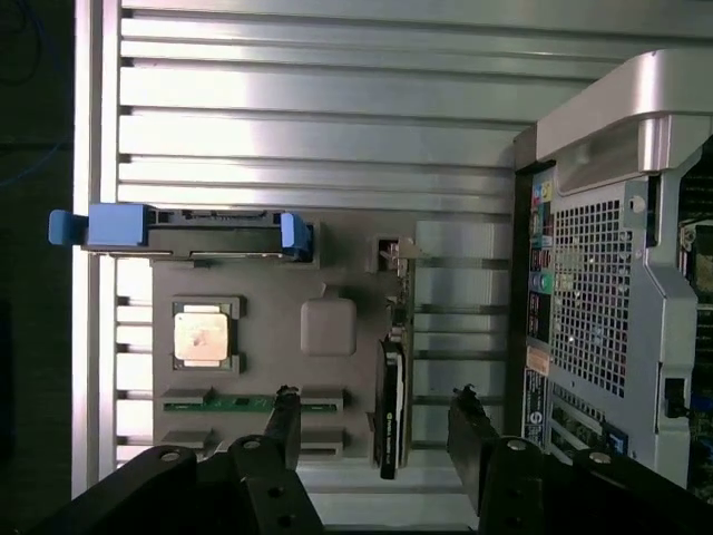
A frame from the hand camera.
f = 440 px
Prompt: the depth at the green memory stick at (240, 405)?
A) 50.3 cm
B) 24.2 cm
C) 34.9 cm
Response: C

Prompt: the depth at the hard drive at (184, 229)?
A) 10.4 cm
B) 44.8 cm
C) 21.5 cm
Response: C

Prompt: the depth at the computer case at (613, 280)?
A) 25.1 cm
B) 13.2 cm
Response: A

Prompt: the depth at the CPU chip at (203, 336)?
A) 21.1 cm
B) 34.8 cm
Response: B

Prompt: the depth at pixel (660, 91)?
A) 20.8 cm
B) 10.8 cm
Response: A

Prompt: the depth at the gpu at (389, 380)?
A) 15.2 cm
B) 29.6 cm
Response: B

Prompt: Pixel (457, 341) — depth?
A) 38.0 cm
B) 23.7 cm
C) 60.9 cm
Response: A

